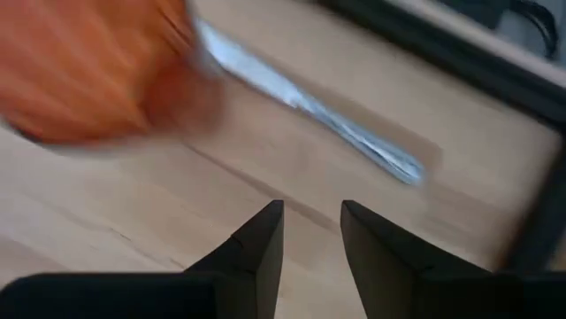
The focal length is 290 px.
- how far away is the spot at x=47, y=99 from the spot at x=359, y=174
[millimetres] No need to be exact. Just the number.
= 257
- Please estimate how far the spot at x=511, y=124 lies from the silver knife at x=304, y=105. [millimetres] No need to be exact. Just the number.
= 163
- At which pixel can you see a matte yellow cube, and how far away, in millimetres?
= No matte yellow cube in view
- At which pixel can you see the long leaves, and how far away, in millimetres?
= Not visible
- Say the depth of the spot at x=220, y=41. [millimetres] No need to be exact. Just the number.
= 226
